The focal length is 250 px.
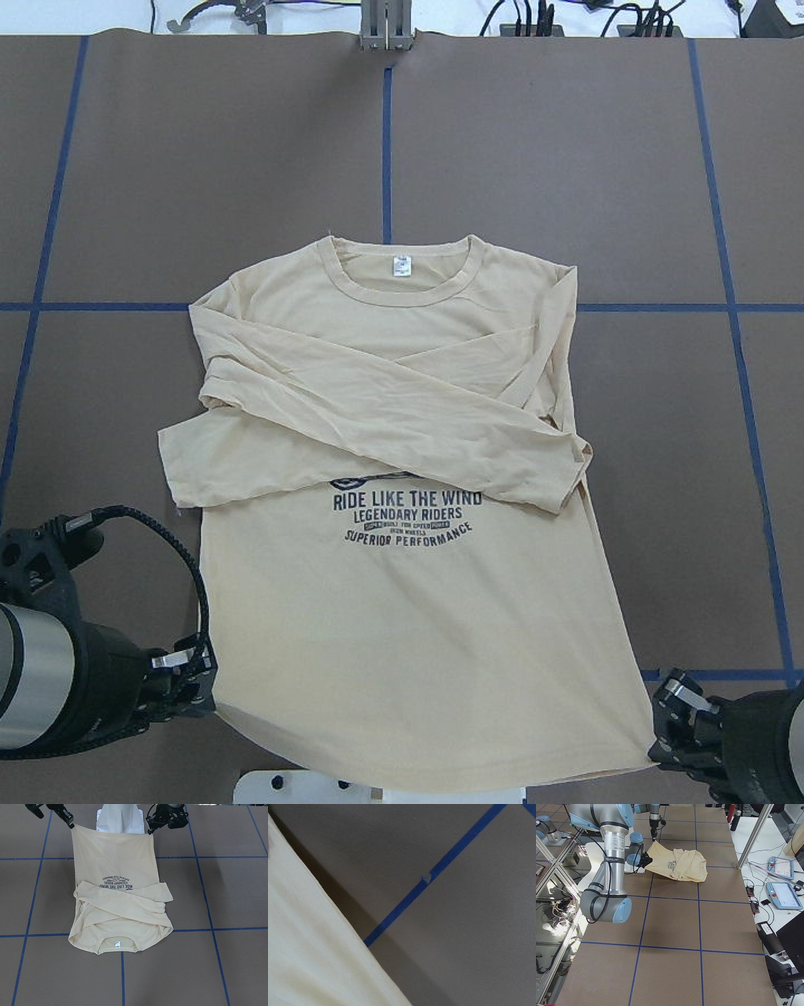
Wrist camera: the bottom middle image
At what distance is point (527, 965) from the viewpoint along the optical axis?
283 mm

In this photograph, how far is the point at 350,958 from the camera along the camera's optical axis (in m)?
0.224

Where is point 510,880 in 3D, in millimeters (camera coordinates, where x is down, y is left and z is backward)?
(-26, -117, -265)

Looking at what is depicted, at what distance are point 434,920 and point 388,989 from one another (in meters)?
0.114

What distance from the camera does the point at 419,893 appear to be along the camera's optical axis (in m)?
0.282

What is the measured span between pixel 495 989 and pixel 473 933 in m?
0.074

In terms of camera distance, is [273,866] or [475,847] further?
[273,866]

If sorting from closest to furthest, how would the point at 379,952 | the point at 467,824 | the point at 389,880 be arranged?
the point at 467,824
the point at 389,880
the point at 379,952

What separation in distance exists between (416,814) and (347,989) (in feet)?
0.628

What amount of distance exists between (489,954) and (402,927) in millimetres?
105

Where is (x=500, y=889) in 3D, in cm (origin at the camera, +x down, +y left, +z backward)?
(-1.6, -10.8, -26.8)

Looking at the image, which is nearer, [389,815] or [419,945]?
[389,815]

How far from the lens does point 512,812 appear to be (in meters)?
0.250

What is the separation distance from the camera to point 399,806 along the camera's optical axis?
0.875 feet

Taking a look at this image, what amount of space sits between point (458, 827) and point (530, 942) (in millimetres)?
151

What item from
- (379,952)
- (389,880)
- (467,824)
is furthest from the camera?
(379,952)

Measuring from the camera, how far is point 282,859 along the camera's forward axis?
283 mm

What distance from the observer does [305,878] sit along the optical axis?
10.43 inches

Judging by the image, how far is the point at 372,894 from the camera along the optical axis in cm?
29.1

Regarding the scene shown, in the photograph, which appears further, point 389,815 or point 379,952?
point 379,952

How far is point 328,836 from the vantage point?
0.932ft

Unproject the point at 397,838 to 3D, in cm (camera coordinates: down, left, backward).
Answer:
(-7.4, 0.5, -27.4)

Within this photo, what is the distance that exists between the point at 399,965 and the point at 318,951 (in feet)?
0.342
